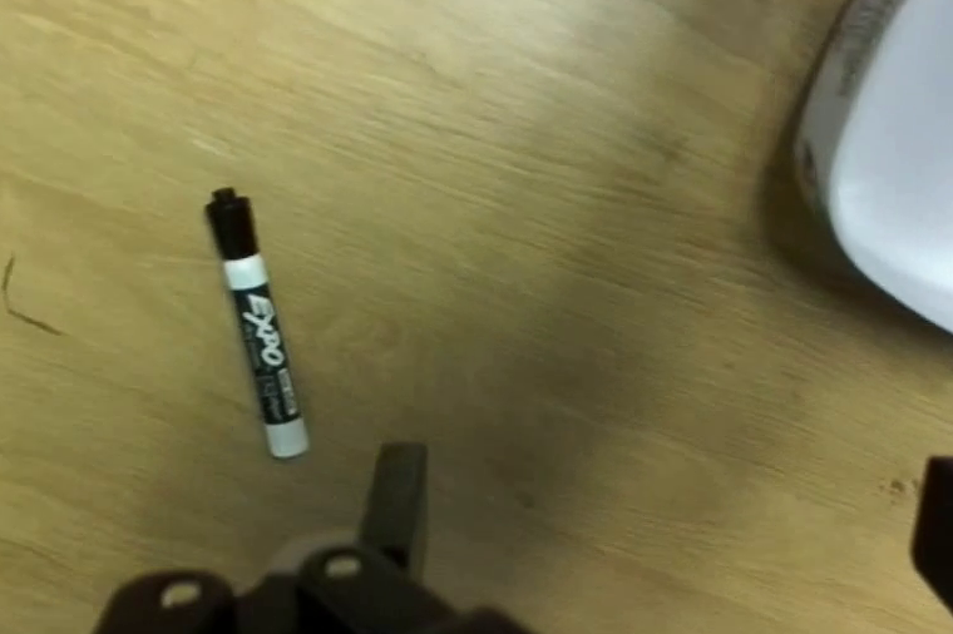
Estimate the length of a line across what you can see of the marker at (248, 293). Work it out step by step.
Real size ≈ 12.3 cm
Edge pixels: (222, 190), (290, 457)
Size in the image = sqrt((290 - 222)^2 + (457 - 190)^2) = 276 px
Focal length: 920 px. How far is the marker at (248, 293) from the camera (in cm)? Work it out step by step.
Distance = focal length * real size / size in the image = 920 * 12.3 / 276 = 41.0 cm
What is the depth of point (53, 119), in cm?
37.6
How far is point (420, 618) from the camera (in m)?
0.10
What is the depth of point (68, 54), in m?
0.36
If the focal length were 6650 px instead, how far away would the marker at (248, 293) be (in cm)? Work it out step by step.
Distance = focal length * real size / size in the image = 6650 * 12.3 / 276 = 296.4 cm
